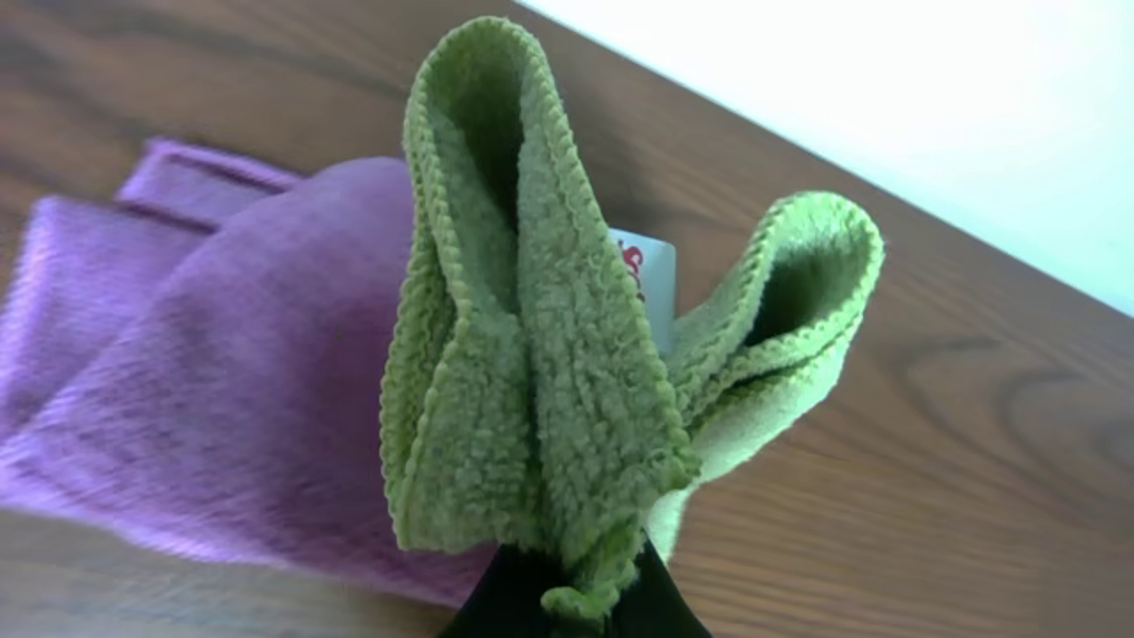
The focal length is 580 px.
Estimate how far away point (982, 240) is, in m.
0.374
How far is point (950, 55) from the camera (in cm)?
27.3
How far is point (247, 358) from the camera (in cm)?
14.3
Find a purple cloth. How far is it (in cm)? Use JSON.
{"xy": [199, 325], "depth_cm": 13.8}
